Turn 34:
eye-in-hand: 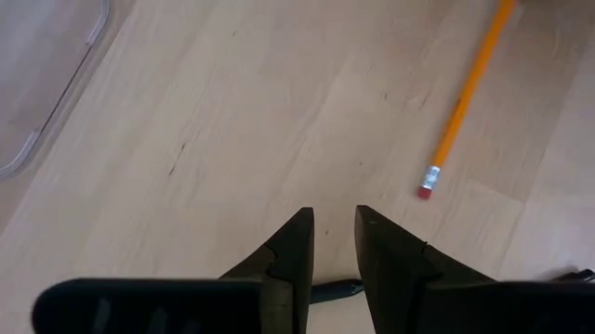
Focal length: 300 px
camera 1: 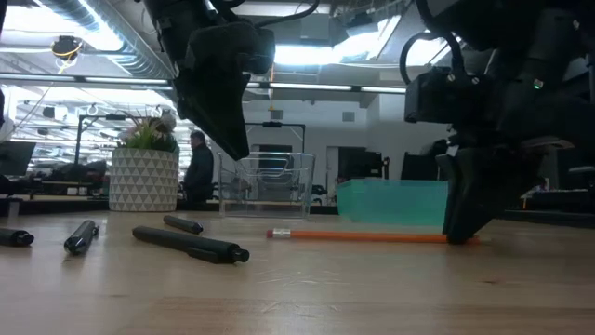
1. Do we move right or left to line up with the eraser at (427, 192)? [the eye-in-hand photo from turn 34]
right
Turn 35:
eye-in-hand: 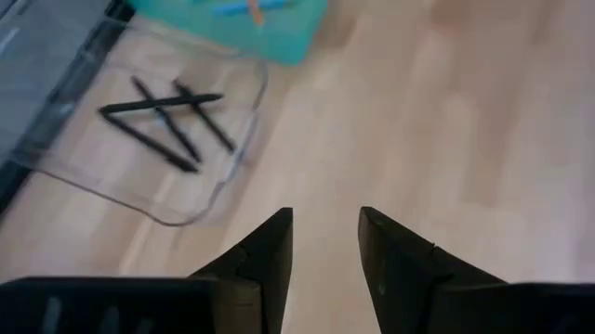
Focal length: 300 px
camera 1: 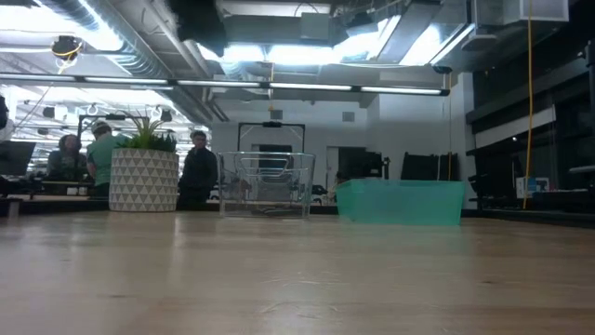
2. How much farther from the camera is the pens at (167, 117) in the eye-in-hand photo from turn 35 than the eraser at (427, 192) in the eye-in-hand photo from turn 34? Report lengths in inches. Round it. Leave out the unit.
6
